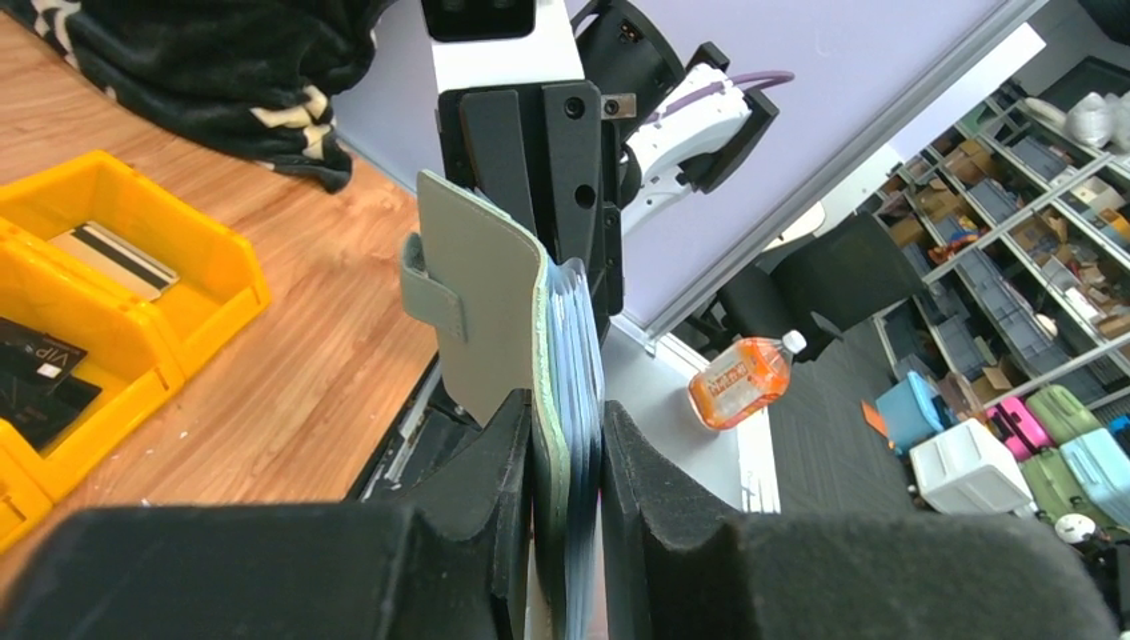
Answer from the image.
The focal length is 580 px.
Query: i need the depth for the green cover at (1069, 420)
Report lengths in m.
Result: 3.294 m.
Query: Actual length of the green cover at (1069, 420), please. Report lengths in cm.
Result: 33.4 cm.
